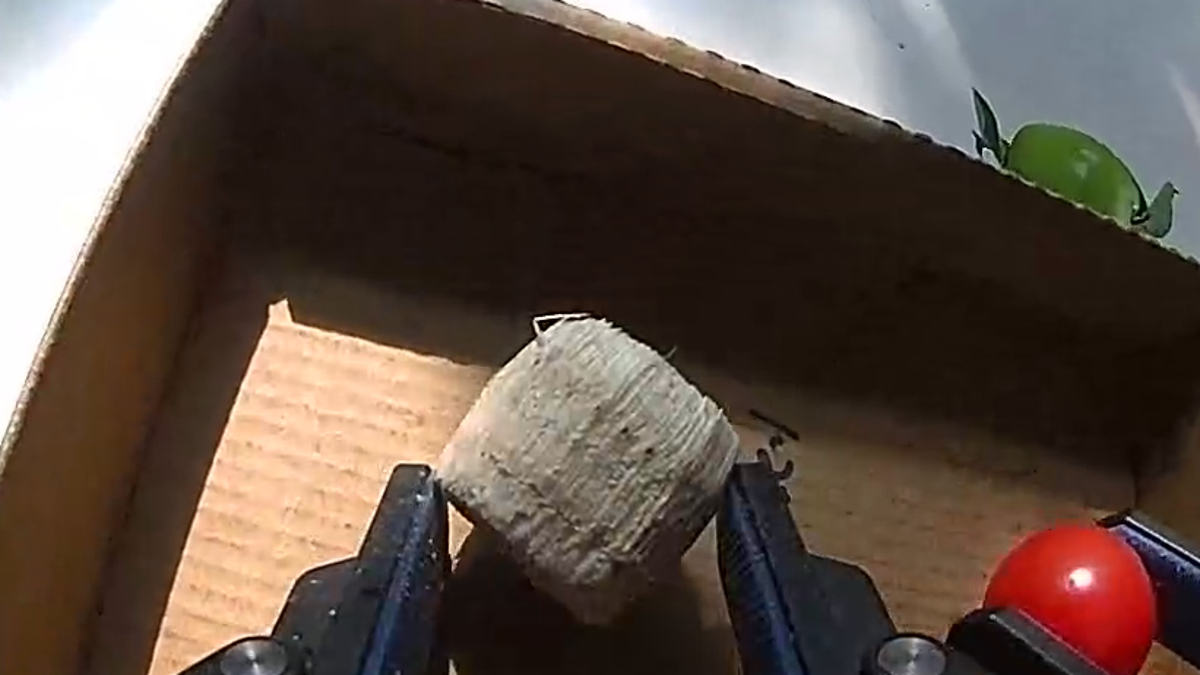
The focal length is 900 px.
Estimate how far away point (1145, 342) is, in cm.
16.8
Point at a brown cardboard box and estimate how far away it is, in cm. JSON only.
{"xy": [380, 168], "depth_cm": 14.9}
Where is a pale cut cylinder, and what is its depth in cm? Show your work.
Location: (583, 458)
Edge pixels: (492, 379), (688, 548)
Apparent span = √((688 - 492)² + (548 - 379)²) = 259 px
Actual span ≈ 3.2 cm
Distance = focal length · actual span / apparent span = 900 · 3.2 / 259 = 11.1 cm
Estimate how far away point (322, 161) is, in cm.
14.7
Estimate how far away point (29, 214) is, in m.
0.132
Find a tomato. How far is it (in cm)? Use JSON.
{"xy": [1079, 583], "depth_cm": 11.5}
